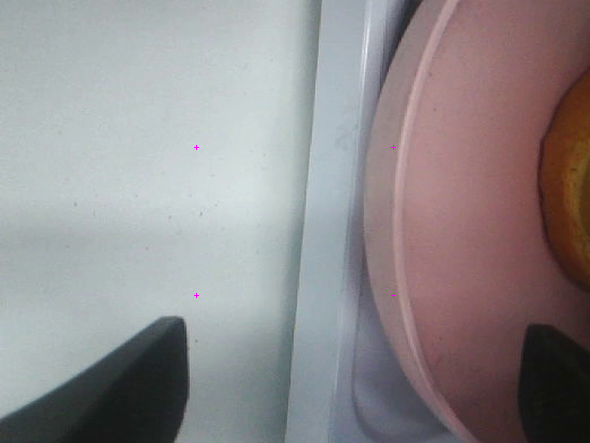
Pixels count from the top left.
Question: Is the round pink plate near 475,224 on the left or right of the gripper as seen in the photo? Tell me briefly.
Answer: Going by the photo, right.

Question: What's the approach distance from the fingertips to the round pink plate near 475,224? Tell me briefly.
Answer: I'd say 76 millimeters.

